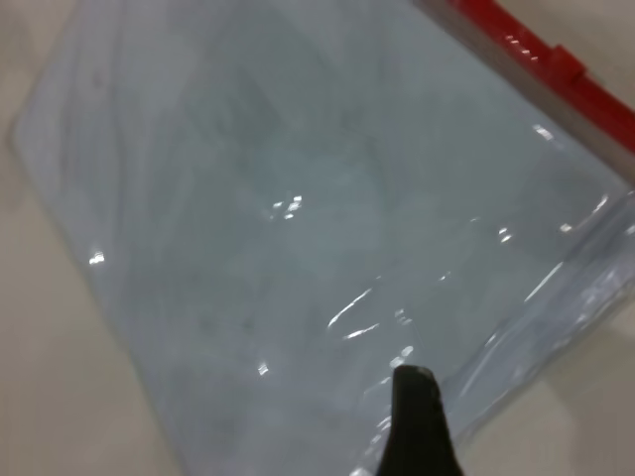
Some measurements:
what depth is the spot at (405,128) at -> 23.0 centimetres, roughly.
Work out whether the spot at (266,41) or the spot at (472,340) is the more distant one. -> The spot at (266,41) is the more distant one.
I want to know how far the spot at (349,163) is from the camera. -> Estimated at 24.3 centimetres.
